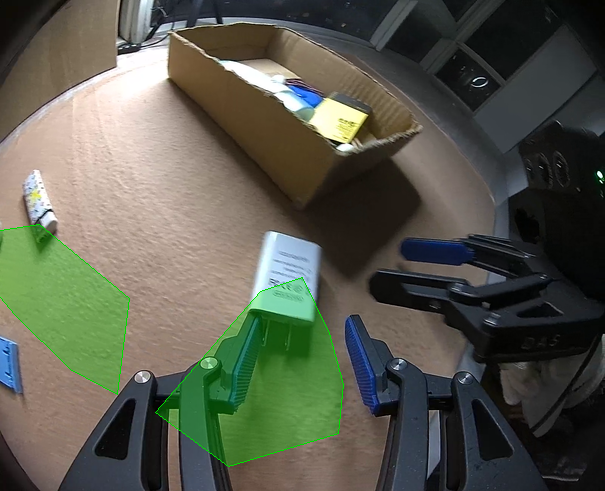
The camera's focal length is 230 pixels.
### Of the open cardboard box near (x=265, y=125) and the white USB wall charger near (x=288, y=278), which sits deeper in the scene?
The open cardboard box

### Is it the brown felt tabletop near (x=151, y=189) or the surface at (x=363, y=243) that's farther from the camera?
The surface at (x=363, y=243)

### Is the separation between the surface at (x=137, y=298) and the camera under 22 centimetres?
Yes

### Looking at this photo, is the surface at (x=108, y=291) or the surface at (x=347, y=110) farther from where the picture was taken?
The surface at (x=347, y=110)

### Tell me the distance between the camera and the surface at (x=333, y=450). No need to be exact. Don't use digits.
Twelve centimetres

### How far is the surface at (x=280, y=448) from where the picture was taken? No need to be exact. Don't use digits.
Eleven centimetres

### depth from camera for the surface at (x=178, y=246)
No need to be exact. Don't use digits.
Fourteen centimetres

